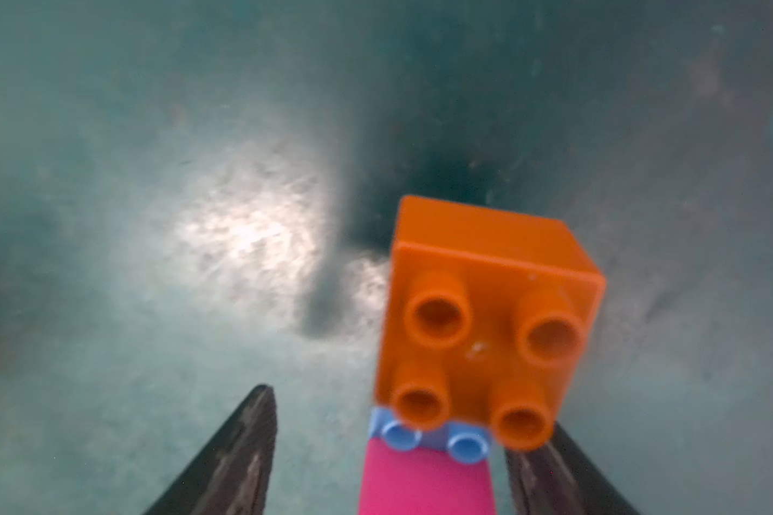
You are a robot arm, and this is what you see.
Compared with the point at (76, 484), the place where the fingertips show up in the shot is higher.
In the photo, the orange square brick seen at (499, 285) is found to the right of the gripper.
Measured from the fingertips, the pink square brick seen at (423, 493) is 23 mm away.
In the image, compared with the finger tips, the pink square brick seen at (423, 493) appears lower.
